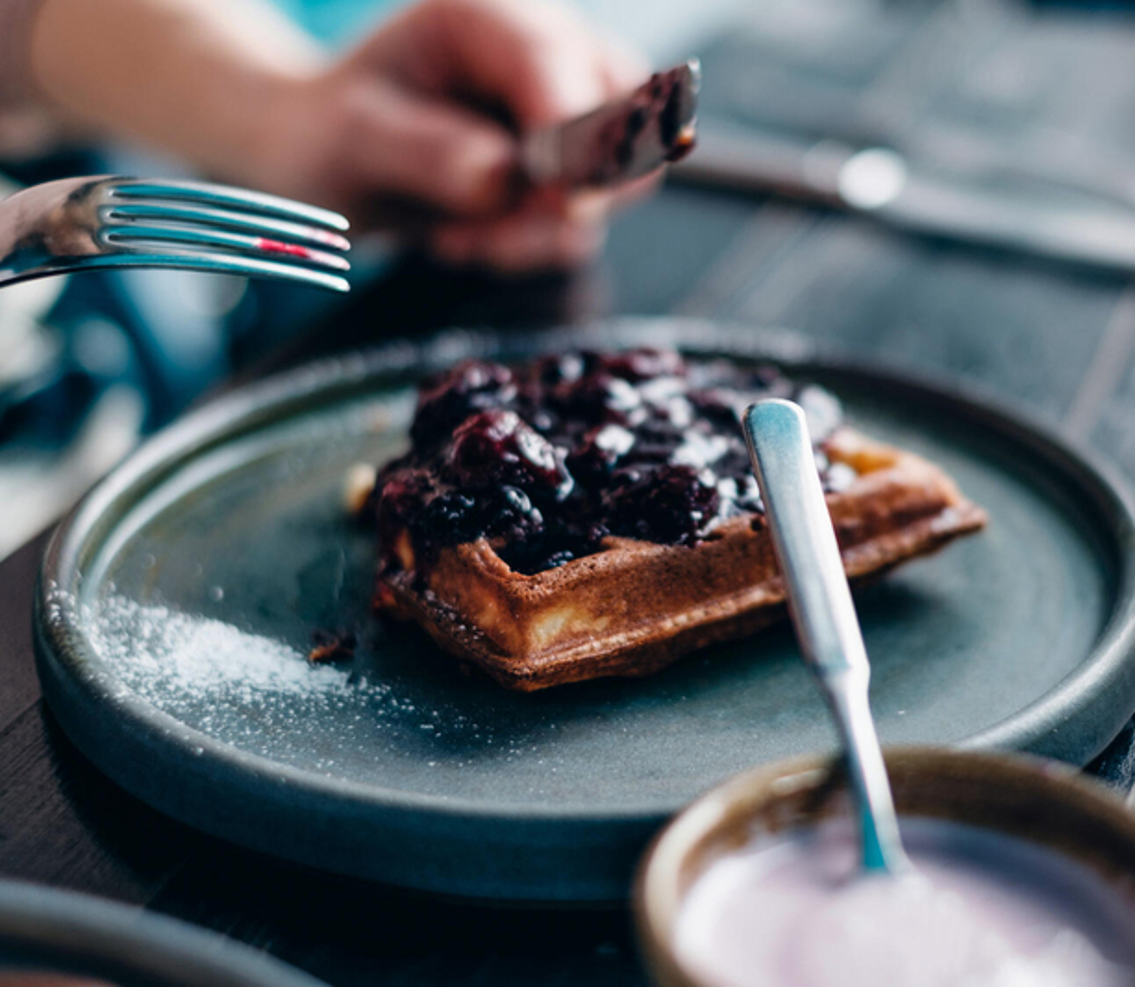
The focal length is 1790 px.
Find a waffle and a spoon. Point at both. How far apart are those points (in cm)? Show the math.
Waffle: pixel (660, 580), depth ≈ 37.7 cm
Spoon: pixel (823, 612), depth ≈ 30.6 cm
Gap across the image ≈ 2.4 cm
Depth gap = 37.7 - 30.6 = 7.1 cm
Total distance = sqrt(gap across the image^2 + depth gap^2) = sqrt(2.4^2 + 7.1^2) = 7.5 cm
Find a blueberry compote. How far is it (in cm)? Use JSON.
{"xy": [580, 454], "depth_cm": 38.5}
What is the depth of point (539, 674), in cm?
36.2
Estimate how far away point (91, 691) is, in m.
0.341
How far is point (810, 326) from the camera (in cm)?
56.1
